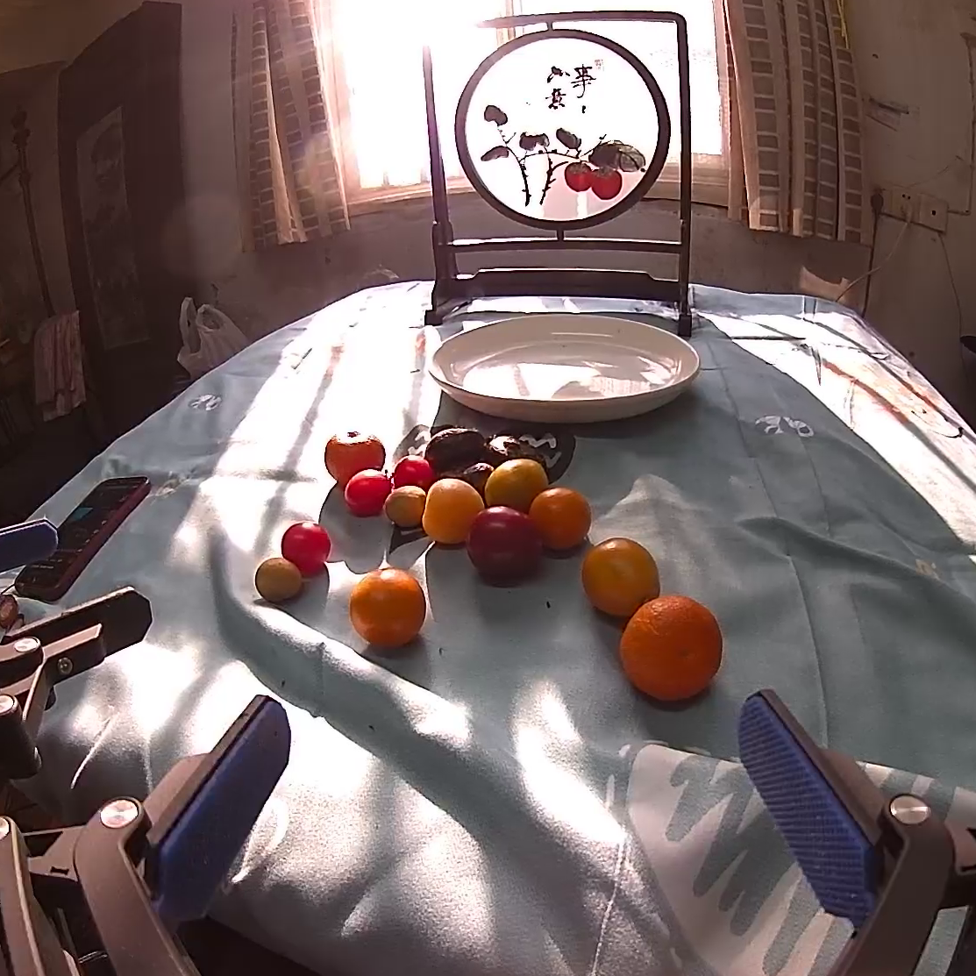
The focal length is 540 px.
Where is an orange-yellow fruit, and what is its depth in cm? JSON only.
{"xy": [618, 571], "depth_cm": 25.6}
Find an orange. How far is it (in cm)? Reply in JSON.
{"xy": [672, 643], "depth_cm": 21.2}
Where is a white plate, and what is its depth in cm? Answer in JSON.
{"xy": [559, 366], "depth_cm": 52.7}
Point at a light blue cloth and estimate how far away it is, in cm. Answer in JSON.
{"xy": [540, 860], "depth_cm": 15.4}
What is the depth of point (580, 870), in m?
0.146
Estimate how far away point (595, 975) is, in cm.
12.6
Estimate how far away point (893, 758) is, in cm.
17.8
